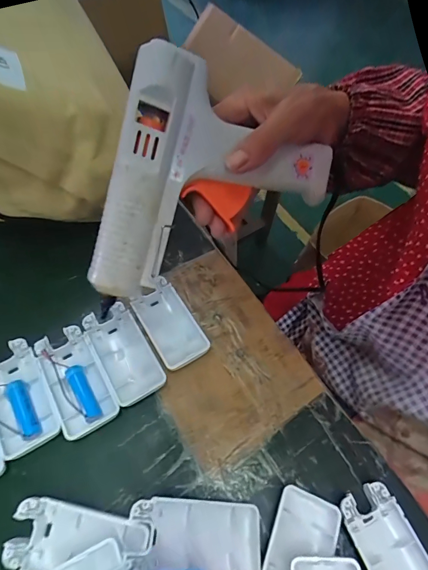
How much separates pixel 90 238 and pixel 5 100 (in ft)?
0.497

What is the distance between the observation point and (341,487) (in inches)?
10.72

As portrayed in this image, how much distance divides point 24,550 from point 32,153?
0.977 ft

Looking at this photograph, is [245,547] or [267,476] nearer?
[245,547]

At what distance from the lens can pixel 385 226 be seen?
14.88 inches

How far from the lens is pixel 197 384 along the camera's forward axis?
0.307m

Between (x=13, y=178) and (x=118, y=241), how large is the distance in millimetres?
138

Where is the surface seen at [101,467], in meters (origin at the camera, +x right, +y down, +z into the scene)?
(-0.091, 0.147, 0.271)

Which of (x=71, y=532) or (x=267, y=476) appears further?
(x=267, y=476)

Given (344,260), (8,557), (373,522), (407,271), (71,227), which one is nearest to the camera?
(8,557)

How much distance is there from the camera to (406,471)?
0.364m

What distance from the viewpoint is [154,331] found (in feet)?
1.069

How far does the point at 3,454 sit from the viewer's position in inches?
10.10

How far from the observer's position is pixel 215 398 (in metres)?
0.302

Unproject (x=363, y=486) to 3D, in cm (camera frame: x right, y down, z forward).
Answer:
(11.8, 15.9, 26.6)

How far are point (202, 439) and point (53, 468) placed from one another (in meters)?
0.120

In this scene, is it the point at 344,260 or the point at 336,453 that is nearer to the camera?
the point at 336,453

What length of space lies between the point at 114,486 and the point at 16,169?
27.2 centimetres

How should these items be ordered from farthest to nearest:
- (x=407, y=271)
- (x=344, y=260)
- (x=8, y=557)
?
(x=344, y=260)
(x=407, y=271)
(x=8, y=557)

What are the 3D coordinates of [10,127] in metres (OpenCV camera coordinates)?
(-0.158, -0.122, 0.260)

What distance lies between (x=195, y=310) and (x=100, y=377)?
0.362 ft

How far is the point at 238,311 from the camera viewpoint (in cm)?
34.7

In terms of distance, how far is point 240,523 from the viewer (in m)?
0.247
